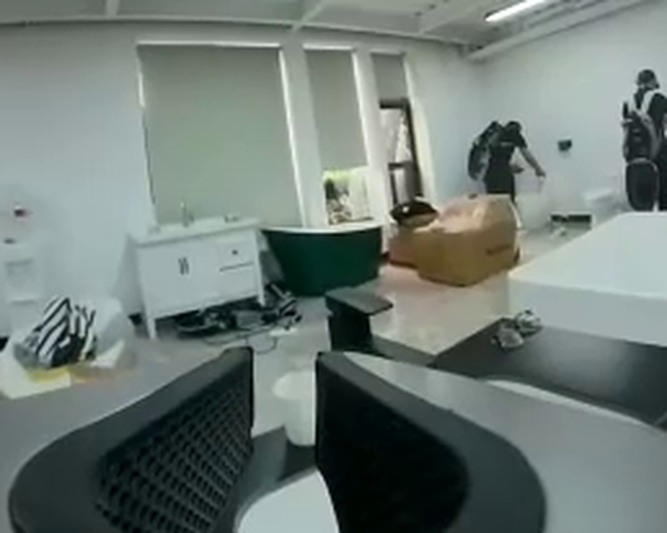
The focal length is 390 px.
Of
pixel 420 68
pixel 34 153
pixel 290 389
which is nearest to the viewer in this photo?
pixel 290 389

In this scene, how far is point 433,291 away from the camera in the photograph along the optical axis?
3.357m

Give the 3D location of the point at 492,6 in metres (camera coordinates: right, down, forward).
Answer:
(1.938, -2.860, 3.714)

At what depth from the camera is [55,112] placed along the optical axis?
8.368 feet

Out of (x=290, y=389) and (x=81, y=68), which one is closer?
(x=290, y=389)

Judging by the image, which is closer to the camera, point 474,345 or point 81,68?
point 474,345

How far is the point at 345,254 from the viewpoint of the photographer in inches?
138.88

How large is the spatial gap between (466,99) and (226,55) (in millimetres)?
3340

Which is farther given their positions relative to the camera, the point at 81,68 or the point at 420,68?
the point at 420,68

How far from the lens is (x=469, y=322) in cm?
265.3

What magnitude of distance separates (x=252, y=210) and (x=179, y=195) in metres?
0.728

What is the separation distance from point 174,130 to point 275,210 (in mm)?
1266

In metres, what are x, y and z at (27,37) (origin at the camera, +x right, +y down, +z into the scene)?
(-2.561, -1.772, 2.269)

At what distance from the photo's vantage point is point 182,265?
2963 millimetres

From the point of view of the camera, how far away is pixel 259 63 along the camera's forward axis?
350.6 centimetres

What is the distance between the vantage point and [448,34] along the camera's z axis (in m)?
4.374

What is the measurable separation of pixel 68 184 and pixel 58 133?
0.446m

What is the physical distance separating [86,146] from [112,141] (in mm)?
225

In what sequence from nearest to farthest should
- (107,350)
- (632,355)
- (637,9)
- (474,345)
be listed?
(632,355)
(474,345)
(107,350)
(637,9)

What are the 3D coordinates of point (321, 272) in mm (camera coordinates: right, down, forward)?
(-98, 59, 3413)

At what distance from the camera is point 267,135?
3.677 metres

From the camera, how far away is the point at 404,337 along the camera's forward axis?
2.607 meters

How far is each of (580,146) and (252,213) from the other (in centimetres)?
391.3
